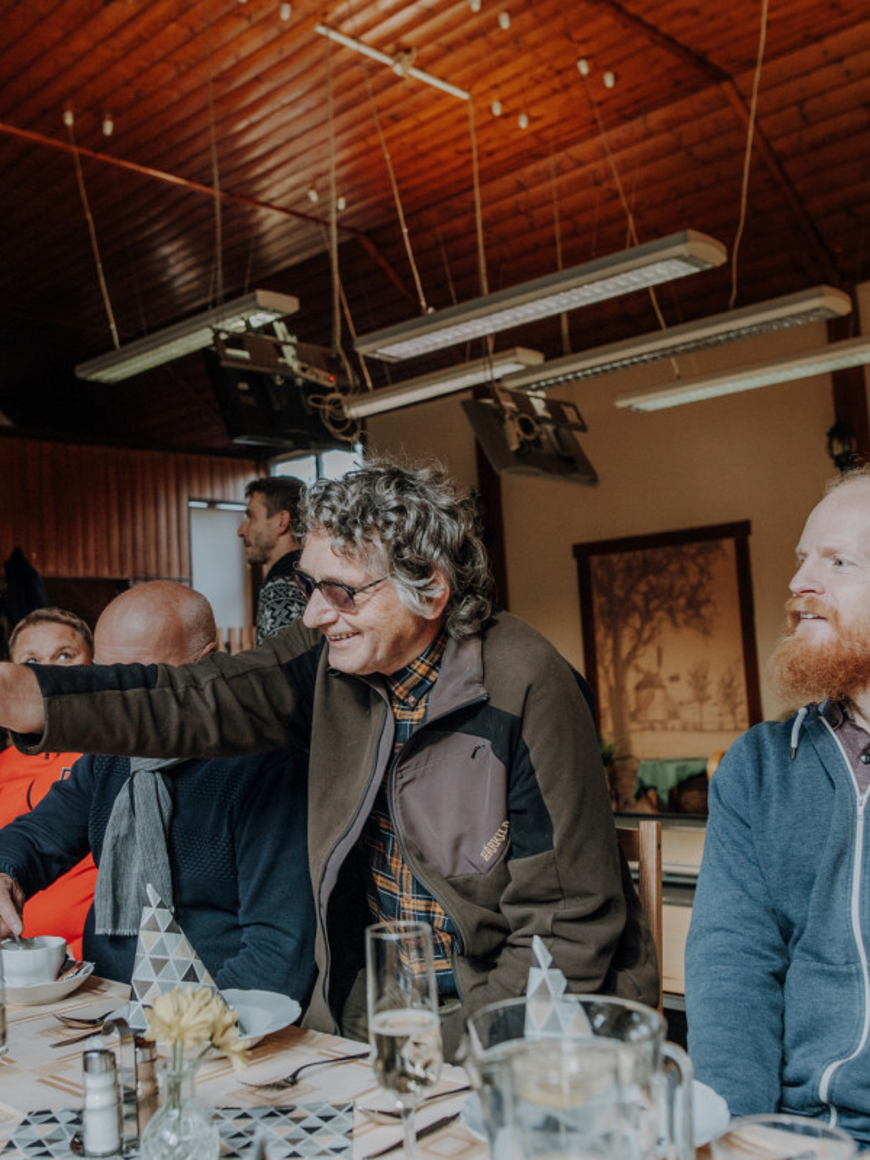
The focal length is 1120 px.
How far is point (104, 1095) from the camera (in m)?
1.18
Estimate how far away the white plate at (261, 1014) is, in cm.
158.6
